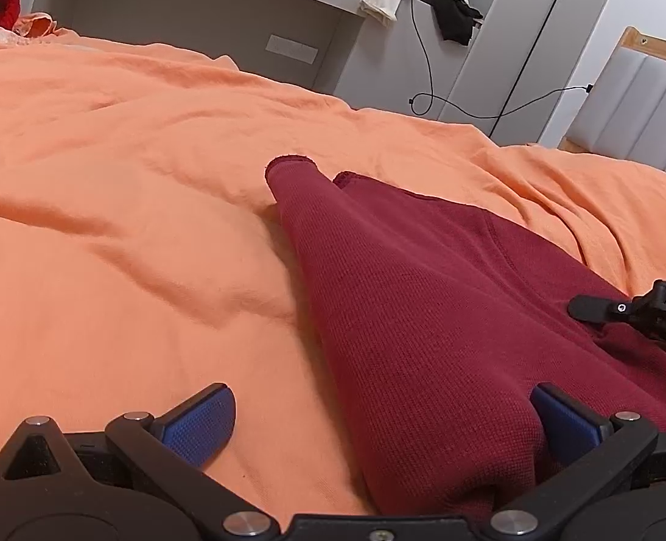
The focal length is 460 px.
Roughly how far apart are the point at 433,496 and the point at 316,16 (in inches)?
89.77

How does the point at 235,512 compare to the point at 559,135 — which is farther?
the point at 559,135

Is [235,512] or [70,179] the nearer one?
[235,512]

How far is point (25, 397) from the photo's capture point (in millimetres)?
108

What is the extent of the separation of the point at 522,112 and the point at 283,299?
1.986 metres

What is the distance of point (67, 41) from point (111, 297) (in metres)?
1.079

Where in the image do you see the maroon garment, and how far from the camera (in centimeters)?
[437, 326], 14.7 centimeters

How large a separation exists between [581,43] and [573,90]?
0.252 meters

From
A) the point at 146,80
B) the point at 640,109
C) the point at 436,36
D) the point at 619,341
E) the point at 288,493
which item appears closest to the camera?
the point at 288,493

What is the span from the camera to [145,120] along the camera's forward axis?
1.166ft

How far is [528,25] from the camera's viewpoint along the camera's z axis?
1.650 meters

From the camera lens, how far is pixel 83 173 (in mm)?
245

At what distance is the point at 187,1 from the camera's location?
1.812m

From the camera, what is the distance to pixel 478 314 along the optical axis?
0.532ft

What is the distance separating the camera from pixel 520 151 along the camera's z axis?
0.720m

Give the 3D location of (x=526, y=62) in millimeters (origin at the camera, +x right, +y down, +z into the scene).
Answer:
(829, -934, 1738)

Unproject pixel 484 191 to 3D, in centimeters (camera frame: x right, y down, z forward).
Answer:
(17.4, -9.3, 50.6)

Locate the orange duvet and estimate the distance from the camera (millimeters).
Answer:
(72, 229), 199 millimeters

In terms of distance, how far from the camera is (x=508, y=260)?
27.2cm
